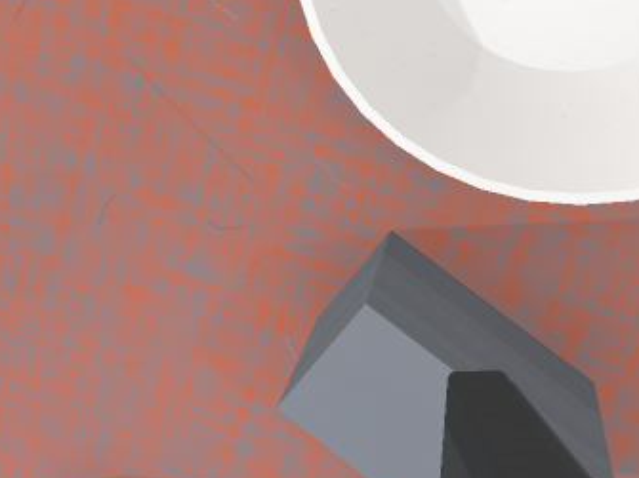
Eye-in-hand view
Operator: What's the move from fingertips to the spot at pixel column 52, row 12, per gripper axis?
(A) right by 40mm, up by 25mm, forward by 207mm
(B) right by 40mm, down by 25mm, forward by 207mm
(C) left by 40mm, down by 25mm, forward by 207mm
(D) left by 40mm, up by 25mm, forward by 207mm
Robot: D
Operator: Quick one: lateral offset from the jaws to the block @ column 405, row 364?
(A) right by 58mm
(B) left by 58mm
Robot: A
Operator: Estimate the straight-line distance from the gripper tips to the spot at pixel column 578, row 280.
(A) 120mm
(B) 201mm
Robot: B
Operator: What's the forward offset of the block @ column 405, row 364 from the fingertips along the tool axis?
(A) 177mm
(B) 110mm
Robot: B
